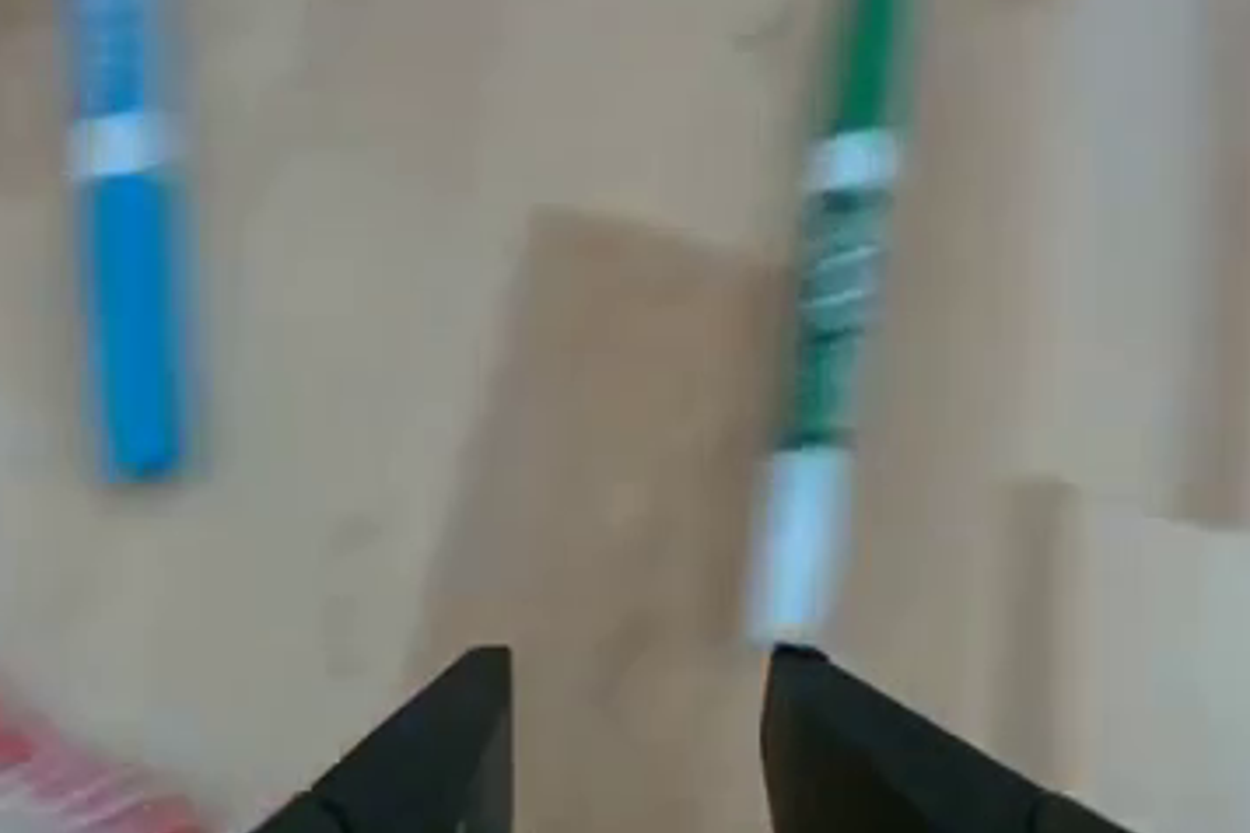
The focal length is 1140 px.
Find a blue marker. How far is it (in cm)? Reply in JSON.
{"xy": [134, 215], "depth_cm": 17.2}
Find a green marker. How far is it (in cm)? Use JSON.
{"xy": [859, 152], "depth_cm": 19.3}
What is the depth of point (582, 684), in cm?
16.7
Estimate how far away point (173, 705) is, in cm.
15.8
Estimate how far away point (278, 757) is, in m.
0.158
